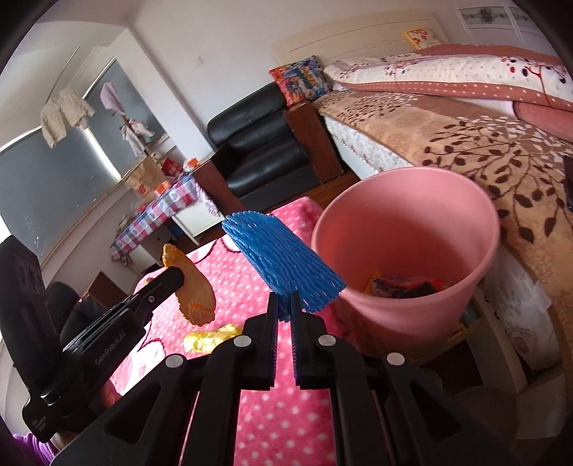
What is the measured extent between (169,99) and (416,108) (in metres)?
1.998

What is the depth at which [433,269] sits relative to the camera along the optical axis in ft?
1.100

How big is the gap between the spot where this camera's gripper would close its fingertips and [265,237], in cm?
4.8

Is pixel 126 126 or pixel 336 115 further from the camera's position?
pixel 126 126

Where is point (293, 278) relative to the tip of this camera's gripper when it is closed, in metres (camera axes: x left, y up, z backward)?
(-0.004, 0.016, -0.001)

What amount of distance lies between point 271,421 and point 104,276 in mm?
1376

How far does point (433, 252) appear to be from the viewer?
12.43 inches

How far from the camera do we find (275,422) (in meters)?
0.154

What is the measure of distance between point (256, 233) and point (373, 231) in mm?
236

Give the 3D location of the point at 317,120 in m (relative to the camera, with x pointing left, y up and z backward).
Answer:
(-0.195, 0.741, -1.174)

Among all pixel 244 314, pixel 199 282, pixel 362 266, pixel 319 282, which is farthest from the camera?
pixel 362 266

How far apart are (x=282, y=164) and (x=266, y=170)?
103 millimetres

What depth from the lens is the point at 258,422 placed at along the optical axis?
0.529ft

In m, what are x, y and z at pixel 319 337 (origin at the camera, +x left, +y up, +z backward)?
(-0.014, -0.037, -0.081)

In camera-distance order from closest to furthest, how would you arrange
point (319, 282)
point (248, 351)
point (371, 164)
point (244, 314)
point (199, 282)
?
point (248, 351), point (319, 282), point (199, 282), point (244, 314), point (371, 164)

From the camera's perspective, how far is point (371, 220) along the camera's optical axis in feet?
1.050

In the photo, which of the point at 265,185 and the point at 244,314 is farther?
the point at 265,185

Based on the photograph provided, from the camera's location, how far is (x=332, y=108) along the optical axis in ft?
3.190

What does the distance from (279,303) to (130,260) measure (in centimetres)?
233.9

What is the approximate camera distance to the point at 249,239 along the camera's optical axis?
0.147 meters

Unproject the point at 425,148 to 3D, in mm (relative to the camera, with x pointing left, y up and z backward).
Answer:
(-273, 184, -334)

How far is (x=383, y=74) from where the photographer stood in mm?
643

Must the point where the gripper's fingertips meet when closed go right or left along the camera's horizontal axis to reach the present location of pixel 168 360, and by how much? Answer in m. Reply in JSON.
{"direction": "left", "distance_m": 0.042}

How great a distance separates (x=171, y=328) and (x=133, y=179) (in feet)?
6.132

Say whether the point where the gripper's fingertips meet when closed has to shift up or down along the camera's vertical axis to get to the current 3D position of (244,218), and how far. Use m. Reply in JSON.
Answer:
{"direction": "up", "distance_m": 0.055}

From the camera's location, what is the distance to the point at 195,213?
1613 millimetres

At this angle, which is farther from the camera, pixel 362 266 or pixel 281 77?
pixel 281 77
